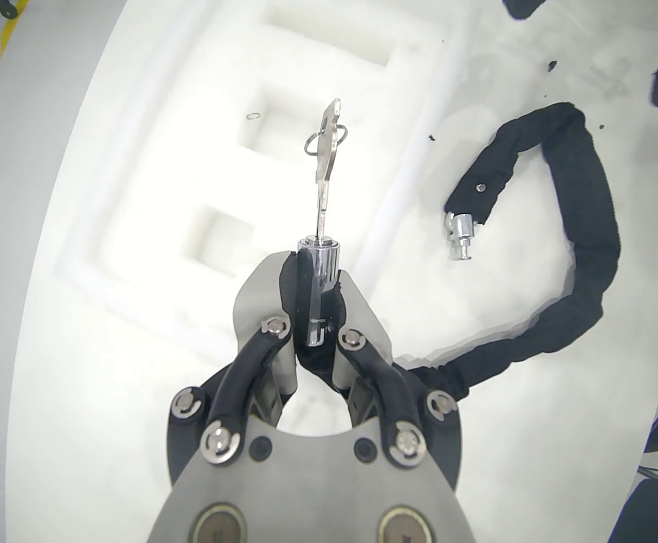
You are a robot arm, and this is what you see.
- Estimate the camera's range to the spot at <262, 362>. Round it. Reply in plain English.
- About 7 cm.
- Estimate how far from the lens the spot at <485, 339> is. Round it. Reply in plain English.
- Looks like 19 cm.
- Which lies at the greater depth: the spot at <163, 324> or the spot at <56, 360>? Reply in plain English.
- That would be the spot at <56, 360>.
